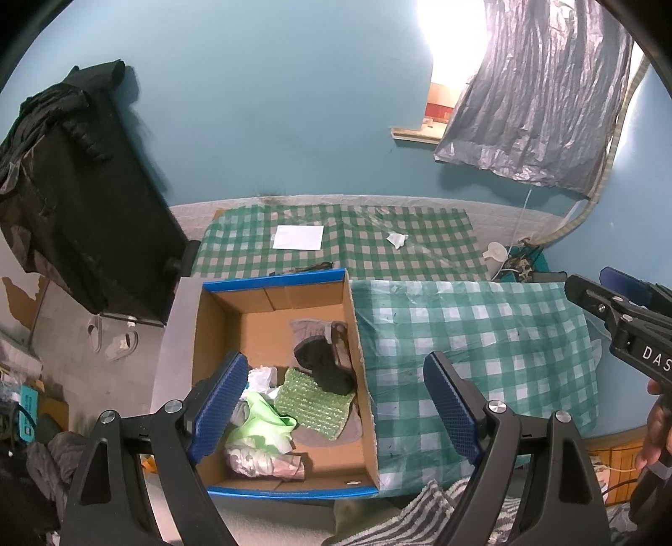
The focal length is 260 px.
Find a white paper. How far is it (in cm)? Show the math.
Location: (298, 237)
Edge pixels: (271, 237), (322, 238)
Size in the image = √((322 - 271)² + (238 - 237)²) = 51 px
Real size ≈ 20.6 cm
Distance = focal length × real size / size in the image = 260 × 20.6 / 51 = 105.0 cm
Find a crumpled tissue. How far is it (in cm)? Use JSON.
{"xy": [397, 240], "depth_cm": 96.2}
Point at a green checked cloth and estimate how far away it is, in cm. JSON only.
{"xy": [471, 336], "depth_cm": 43.0}
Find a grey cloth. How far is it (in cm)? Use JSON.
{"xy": [309, 328], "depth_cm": 37.9}
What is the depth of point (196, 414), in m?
0.069
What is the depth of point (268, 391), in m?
0.341
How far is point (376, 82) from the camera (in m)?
0.605
